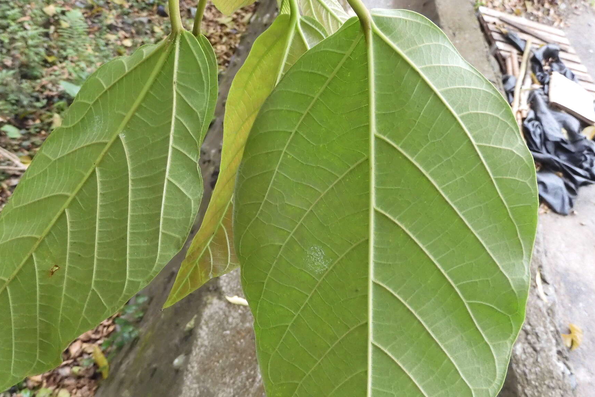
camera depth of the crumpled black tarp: 8 ft
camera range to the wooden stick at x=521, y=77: 9 ft
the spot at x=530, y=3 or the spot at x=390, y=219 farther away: the spot at x=530, y=3
